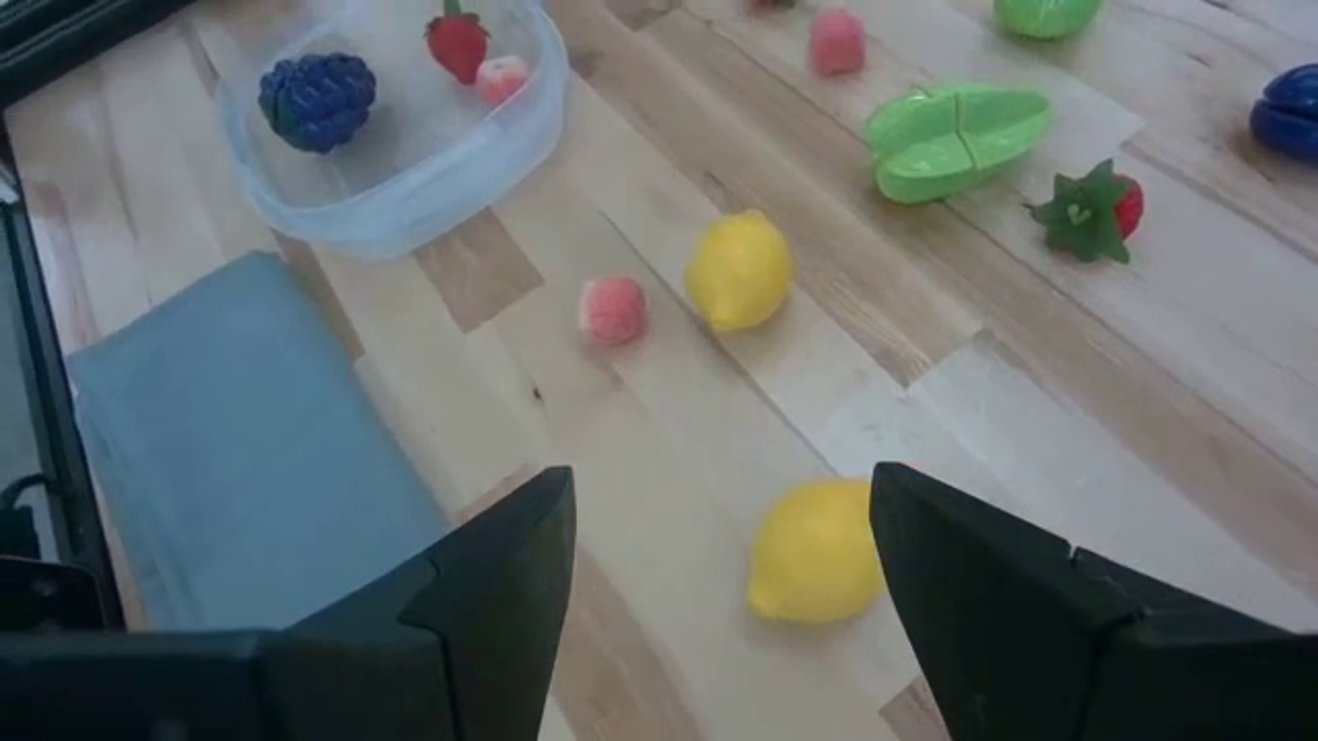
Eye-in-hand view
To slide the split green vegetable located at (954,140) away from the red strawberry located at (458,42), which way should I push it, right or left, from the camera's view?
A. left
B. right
B
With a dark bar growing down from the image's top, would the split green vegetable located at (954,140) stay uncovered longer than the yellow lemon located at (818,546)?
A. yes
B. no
B
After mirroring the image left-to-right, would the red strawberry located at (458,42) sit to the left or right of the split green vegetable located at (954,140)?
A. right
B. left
A
